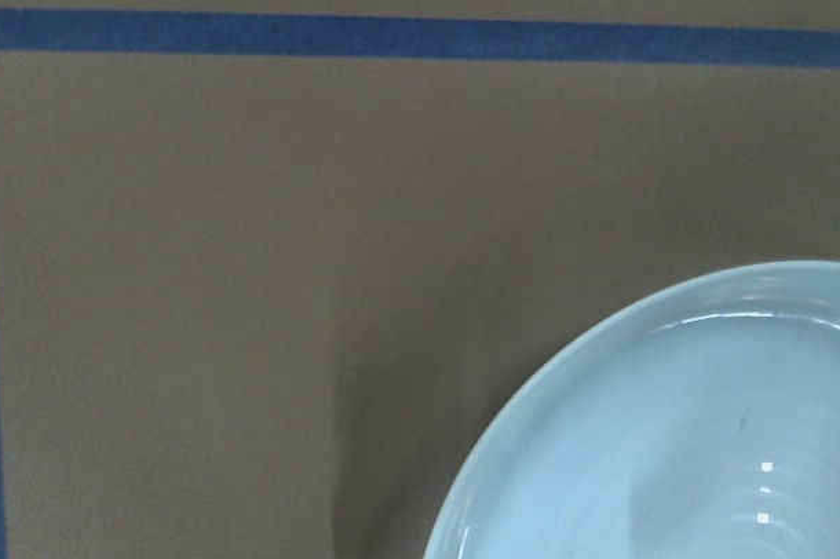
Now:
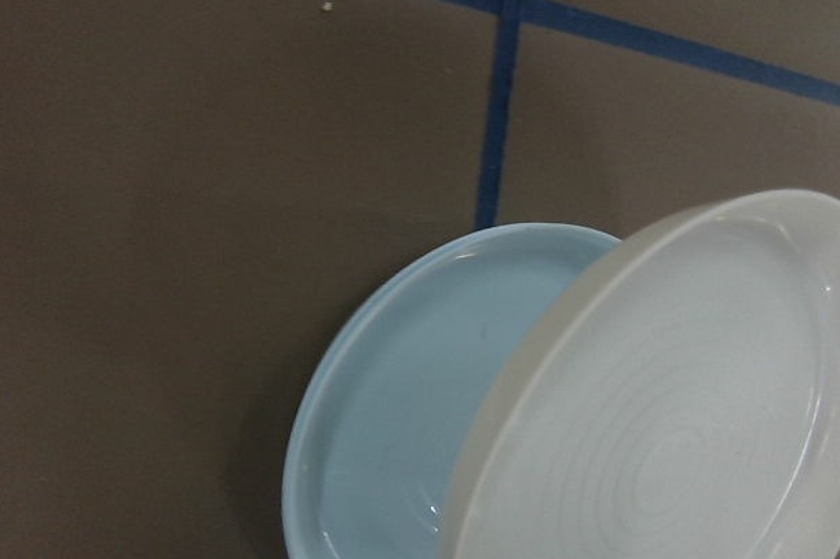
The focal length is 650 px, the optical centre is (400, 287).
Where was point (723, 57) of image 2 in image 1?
out of view
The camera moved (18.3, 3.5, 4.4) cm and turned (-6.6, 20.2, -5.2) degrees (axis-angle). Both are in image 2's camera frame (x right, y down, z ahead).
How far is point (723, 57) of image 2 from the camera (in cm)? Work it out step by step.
Same point in image 1: out of view, so can't triangulate
Depth by eye ≈ 27.9 cm
